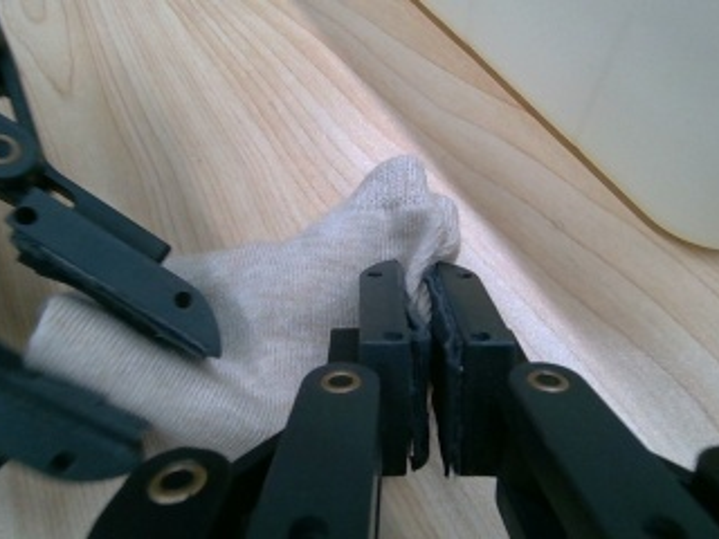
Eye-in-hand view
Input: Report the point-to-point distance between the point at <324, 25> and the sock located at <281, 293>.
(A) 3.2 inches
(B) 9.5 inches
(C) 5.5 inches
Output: (C) 5.5 inches
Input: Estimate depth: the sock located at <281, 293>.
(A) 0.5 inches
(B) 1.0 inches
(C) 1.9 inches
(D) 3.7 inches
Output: (D) 3.7 inches
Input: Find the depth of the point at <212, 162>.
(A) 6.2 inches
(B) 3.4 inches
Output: (A) 6.2 inches
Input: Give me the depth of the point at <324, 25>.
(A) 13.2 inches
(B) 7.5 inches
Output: (B) 7.5 inches
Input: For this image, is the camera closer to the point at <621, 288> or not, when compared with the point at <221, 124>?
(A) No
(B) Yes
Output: (B) Yes
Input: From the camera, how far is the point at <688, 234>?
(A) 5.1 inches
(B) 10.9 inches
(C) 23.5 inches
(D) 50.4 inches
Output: (A) 5.1 inches
